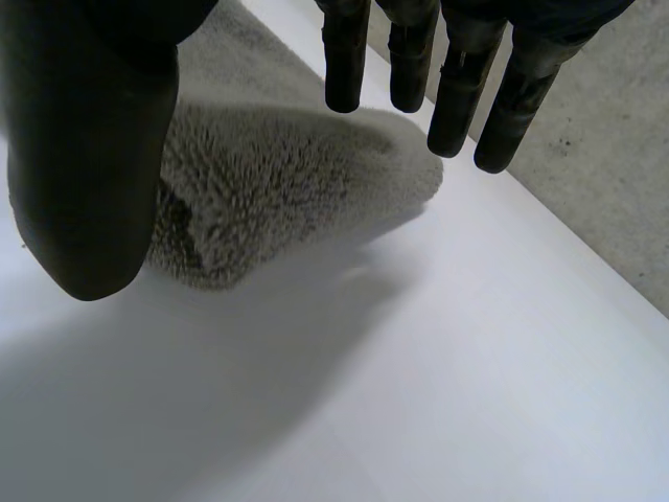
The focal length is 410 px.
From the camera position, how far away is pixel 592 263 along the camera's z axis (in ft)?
1.71

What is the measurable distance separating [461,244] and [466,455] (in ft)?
0.64

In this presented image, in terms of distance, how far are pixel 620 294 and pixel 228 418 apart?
0.49 metres

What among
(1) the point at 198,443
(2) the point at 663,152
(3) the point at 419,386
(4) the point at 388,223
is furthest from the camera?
(2) the point at 663,152

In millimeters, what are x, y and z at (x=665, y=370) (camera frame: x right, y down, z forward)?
(345, 127, 421)

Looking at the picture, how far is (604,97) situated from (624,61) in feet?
0.14

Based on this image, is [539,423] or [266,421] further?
[539,423]

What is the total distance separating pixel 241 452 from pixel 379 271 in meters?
0.17

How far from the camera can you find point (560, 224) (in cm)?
55.4

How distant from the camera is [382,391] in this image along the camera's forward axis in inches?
10.33

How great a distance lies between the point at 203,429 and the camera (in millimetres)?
209

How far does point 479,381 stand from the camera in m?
0.30

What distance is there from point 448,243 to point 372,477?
222mm

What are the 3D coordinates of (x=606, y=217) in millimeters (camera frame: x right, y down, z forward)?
(363, -40, 537)

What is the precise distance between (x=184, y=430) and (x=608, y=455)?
0.30 meters

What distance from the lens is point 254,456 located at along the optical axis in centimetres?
21.1

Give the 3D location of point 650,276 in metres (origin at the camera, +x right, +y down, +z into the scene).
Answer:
(0.412, 0.037, 0.525)

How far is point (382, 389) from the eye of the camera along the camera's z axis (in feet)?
0.86

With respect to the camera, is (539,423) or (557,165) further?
(557,165)

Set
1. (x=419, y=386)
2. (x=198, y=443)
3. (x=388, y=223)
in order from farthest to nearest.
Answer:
(x=388, y=223)
(x=419, y=386)
(x=198, y=443)

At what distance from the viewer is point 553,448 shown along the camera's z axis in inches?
11.13

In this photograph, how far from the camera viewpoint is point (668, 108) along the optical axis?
47.9cm

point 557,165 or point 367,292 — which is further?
point 557,165
